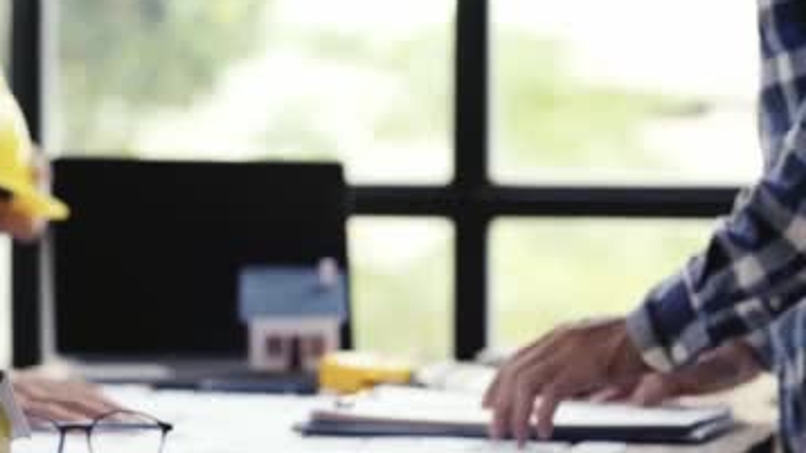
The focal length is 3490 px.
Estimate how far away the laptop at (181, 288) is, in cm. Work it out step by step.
Opposite edges: (50, 269), (346, 269)
Physical span ≈ 29.3 cm
Apparent span = 346 - 50 = 296 px
Depth = focal length * physical span / apparent span = 3490 * 29.3 / 296 = 345.5 cm
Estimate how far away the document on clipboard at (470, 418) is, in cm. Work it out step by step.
Opposite edges: (310, 410), (736, 418)
Physical span ≈ 32.6 cm
Apparent span = sqrt((736 - 310)^2 + (418 - 410)^2) = 426 px
Depth = focal length * physical span / apparent span = 3490 * 32.6 / 426 = 267.1 cm
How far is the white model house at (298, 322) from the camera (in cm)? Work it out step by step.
Opposite edges: (290, 266), (290, 370)
Physical span ≈ 10.0 cm
Apparent span = 370 - 266 = 104 px
Depth = focal length * physical span / apparent span = 3490 * 10.0 / 104 = 335.6 cm
